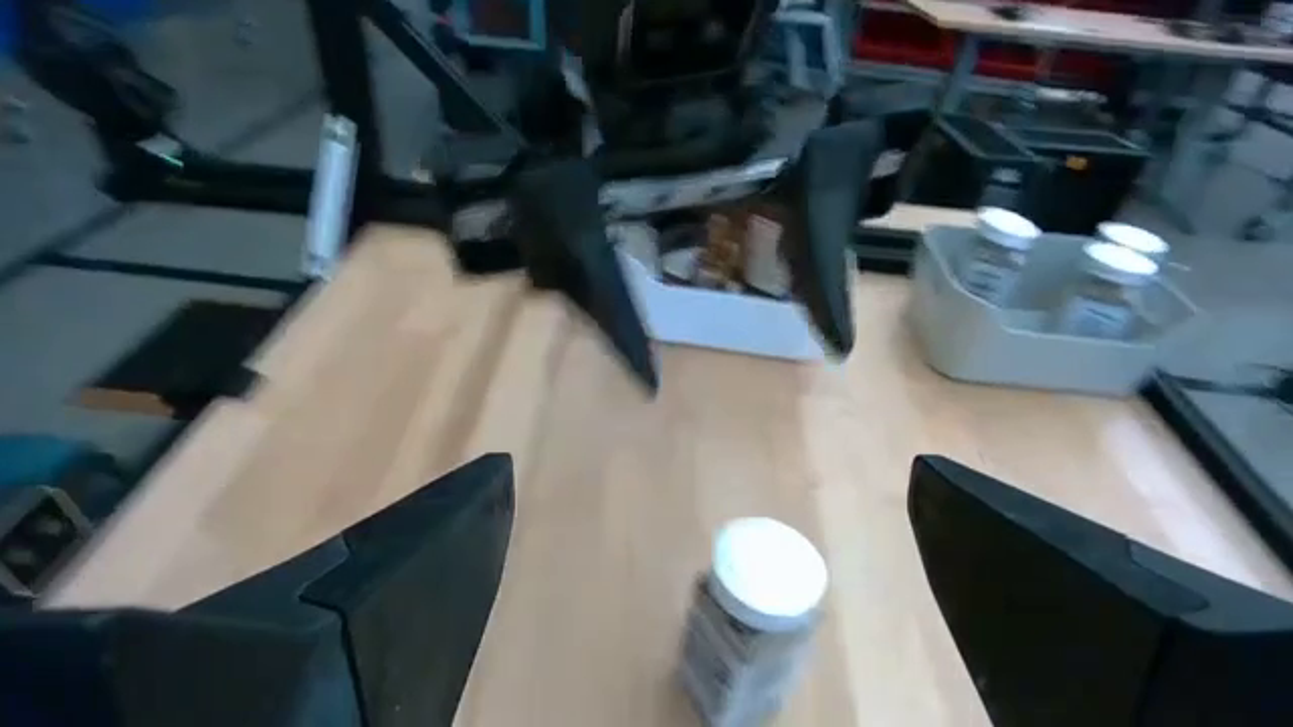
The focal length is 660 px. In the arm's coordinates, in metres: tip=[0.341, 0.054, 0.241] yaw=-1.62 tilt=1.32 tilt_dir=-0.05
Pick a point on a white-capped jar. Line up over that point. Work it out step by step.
White-capped jar: at (760, 588)
Going straight down, the gripper lands: below the picture
Error right in the picture ≈ 0.036 m
Error up in the picture ≈ 0.080 m
Picture right, in the arm's axes = (cos(yaw), sin(yaw)) = (cos(-1.62), sin(-1.62)) = (-0.049, -0.999)
Picture up, in the arm's axes = (-sin(yaw), cos(yaw)) = (0.999, -0.049)
Move = error right × picture right + error up × picture up = 0.036 × (-0.049, -0.999) + 0.080 × (0.999, -0.049) = (0.078, -0.040) m
New position = tip + move = (0.341, 0.054) + (0.078, -0.040) = (0.419, 0.014) m
Length of the move = √(0.078² + (-0.040)²) = 0.088 m
Lined up before the move (within 0.02 m)? 0.088 ≥ 0.02, so no
